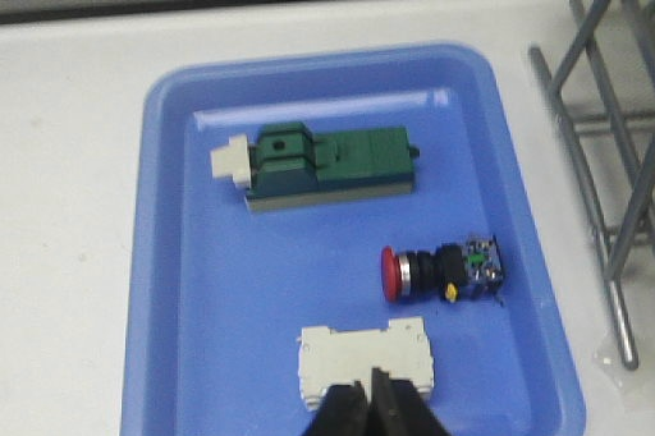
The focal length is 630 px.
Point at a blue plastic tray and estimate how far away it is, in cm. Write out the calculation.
Location: (230, 281)
Edge pixels: (130, 297), (538, 250)
Apparent size = sqrt((538 - 130)^2 + (297 - 250)^2) = 411 px
Actual size: about 26.0 cm
Depth = focal length * actual size / apparent size = 630 * 26.0 / 411 = 39.9 cm
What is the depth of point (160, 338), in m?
0.39
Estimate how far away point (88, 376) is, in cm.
40.1
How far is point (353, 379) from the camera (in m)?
0.36
